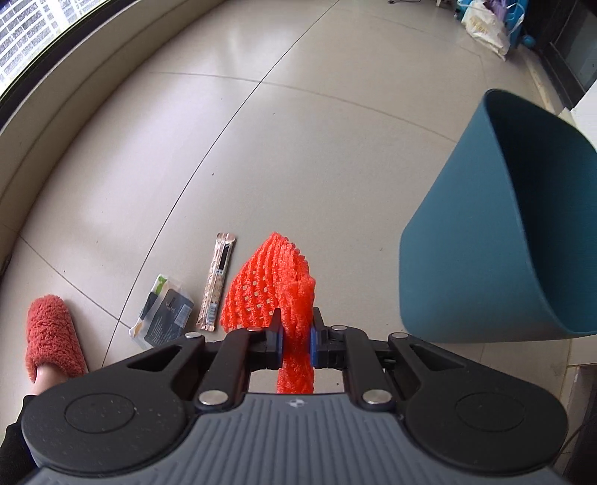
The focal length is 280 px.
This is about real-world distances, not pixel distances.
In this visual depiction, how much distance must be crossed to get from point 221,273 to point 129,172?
0.975ft

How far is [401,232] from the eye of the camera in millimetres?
433

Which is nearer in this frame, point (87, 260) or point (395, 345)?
point (395, 345)

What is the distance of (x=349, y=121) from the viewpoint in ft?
1.673

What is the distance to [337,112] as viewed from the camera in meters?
0.518

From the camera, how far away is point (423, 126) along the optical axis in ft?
1.682

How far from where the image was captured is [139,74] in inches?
23.21

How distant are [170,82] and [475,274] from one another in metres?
0.737

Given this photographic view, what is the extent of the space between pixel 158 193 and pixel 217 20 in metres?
0.703

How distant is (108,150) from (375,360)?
0.661 metres

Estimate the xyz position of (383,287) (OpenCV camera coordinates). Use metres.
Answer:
(0.131, 0.061, 0.405)

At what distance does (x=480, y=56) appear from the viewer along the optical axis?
25.89 inches

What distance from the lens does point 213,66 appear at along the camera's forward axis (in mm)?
579

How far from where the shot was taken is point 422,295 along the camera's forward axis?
0.993 feet

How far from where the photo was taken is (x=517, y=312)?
0.475 ft

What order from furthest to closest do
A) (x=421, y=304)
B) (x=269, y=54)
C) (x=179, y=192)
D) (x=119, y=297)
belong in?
1. (x=269, y=54)
2. (x=179, y=192)
3. (x=119, y=297)
4. (x=421, y=304)

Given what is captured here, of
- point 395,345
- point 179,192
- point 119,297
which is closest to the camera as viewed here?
point 395,345

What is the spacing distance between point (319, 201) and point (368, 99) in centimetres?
28.6

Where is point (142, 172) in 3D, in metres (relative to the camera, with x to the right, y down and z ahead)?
(-0.300, -0.145, 0.475)

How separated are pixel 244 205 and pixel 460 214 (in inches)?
12.95

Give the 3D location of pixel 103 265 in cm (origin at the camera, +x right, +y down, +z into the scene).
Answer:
(-34.7, 3.4, 41.6)

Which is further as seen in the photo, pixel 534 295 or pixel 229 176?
pixel 229 176

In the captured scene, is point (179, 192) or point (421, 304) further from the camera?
point (179, 192)
